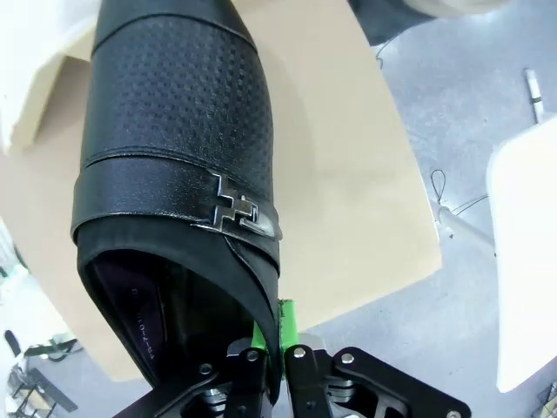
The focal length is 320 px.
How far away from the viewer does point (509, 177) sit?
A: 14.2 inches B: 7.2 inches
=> A
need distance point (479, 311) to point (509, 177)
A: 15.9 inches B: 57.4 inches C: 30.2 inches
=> B
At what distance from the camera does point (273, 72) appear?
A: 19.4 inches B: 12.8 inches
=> B
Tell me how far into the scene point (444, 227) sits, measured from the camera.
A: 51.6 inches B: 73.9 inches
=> A
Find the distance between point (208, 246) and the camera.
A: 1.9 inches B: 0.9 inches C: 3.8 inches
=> C
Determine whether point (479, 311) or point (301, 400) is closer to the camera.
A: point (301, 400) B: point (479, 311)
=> A
